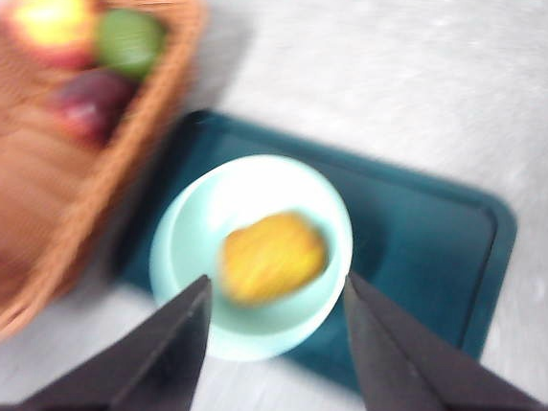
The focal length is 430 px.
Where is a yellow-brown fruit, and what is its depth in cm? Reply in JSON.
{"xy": [130, 43], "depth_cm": 33.3}
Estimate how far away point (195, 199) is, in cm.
28.8
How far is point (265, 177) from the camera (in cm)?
28.8
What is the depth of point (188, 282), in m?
0.28
